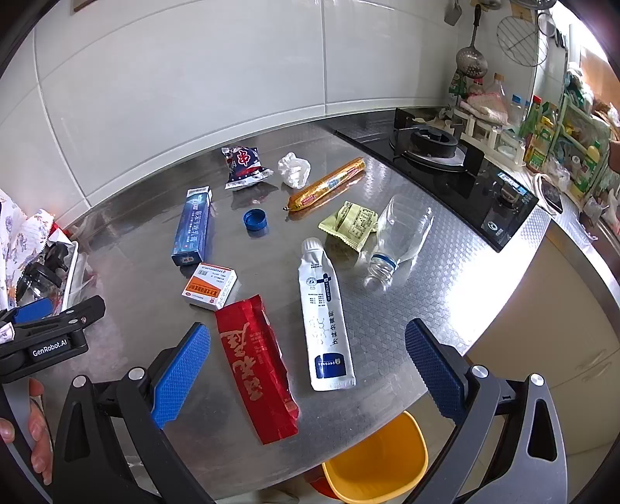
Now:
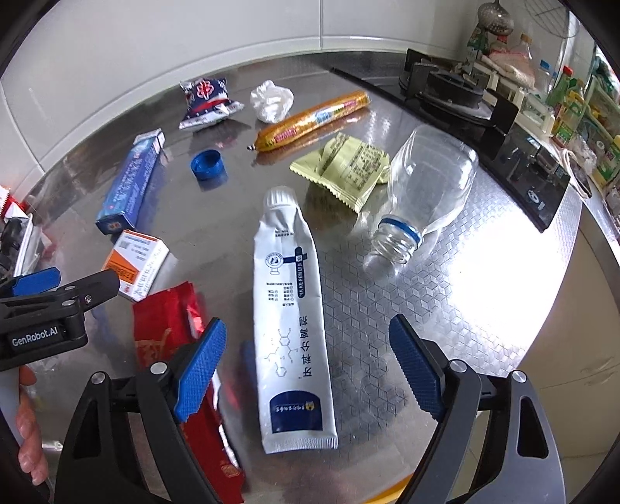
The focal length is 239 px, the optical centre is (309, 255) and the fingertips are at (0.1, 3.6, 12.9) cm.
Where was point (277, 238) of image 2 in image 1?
[312, 268]
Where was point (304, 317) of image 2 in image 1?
[331, 311]
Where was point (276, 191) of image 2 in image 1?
[309, 240]
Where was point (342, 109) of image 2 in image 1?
[345, 175]
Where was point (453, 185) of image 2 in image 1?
[415, 231]
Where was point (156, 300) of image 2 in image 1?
[235, 307]
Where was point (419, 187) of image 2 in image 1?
[394, 234]
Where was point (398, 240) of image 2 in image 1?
[383, 267]
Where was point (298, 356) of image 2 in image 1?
[329, 333]
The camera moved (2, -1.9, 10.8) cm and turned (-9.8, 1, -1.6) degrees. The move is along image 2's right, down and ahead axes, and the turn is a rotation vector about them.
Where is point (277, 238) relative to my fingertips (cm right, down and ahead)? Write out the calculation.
Match in image 1: (312, 268)
Lens distortion: small
Without the rotation = (312, 268) rotated by (9.8, -1, 1.6) degrees = (308, 227)
Shift in x = 308 − 277 = 31 px
Pixels from centre = 308 − 309 = -1 px
Depth = (focal length × move right − pixels from centre × move ahead) ÷ shift = (239 × 2 − (-1) × 10.8) ÷ 31 = (478 − (-10.8)) ÷ 31 = 488.8 ÷ 31 = 15.8 cm
Right of the camera = (x − centre x) × depth ÷ focal length = (277 − 309) × 15.8 ÷ 239 = -2.1 cm
Down from the camera = (y − centre y) × depth ÷ focal length = (238 − 255) × 15.8 ÷ 239 = -1.1 cm
From the fingertips = (right, down, depth) − fingertips = (-2.1, -1.1, 15.8) − (0.1, 3.6, 12.9) = (-2.2, -4.7, 2.9) cm
Between the fingers? no
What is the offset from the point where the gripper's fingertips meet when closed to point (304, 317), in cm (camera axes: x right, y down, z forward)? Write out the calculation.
Match in image 1: (331, 311)
Lens distortion: small
Without the rotation = (331, 311) rotated by (9.8, -1, 1.6) degrees = (325, 270)
Shift in y = 270 − 317 = -47 px
Pixels from centre = 270 − 255 = 15 px
Depth = (focal length × move down − pixels from centre × move ahead) ÷ shift = (239 × (-1.9) − 15 × 10.8) ÷ (-47) = (-454.1 − 162) ÷ (-47) = -616.1 ÷ (-47) = 13.1 cm
Right of the camera = (x − centre x) × depth ÷ focal length = (304 − 309) × 13.1 ÷ 239 = -0.3 cm
Down from the camera = (y − centre y) × depth ÷ focal length = (317 − 255) × 13.1 ÷ 239 = 3.4 cm
From the fingertips = (right, down, depth) − fingertips = (-0.3, 3.4, 13.1) − (0.1, 3.6, 12.9) = (-0.4, -0.2, 0.2) cm
Between the fingers? yes
